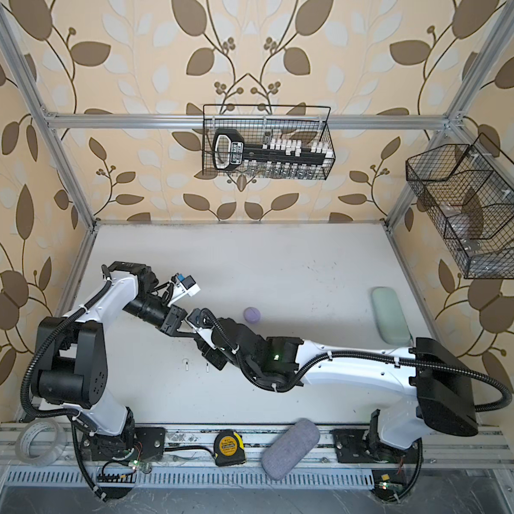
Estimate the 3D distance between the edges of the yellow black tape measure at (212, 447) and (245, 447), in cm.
7.5
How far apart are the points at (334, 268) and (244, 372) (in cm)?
64.8
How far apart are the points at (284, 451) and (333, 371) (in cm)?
33.1
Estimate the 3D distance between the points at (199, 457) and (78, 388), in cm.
42.6
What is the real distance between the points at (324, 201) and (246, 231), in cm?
31.2
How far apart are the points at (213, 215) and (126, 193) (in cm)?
33.7
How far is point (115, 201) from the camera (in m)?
1.195
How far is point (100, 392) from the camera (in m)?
0.495
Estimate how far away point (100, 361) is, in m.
0.482
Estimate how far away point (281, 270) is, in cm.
108.5
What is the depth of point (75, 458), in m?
0.727
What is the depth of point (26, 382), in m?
0.406
